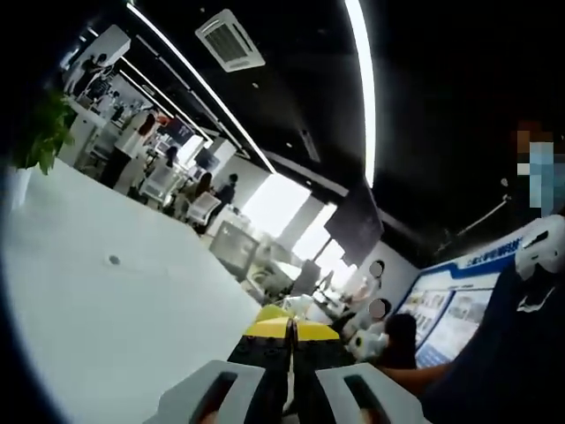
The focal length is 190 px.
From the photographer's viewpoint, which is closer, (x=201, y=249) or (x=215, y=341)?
(x=215, y=341)

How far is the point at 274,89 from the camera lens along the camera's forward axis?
8.207 ft

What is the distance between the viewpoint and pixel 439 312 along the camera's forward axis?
166.9cm

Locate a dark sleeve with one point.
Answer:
(494, 353)

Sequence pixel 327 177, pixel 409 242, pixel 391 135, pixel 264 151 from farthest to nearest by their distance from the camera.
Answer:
pixel 264 151
pixel 327 177
pixel 409 242
pixel 391 135

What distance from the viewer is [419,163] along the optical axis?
2.007 m

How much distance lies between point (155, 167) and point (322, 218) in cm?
414.1

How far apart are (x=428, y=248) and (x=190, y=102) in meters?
7.835

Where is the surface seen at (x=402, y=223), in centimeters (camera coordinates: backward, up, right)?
(-343.3, 14.3, 230.3)

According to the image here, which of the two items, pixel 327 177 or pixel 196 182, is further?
pixel 327 177

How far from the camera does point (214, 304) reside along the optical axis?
62.3 centimetres

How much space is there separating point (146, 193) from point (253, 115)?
300.0cm

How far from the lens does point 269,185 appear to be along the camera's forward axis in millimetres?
5818

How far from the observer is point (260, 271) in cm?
266.1

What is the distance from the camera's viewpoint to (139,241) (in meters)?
0.555

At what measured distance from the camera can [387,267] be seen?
4017 mm

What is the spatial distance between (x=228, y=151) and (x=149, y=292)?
253.64 inches

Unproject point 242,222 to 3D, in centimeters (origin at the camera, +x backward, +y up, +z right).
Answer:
(-461.9, 21.7, -125.4)
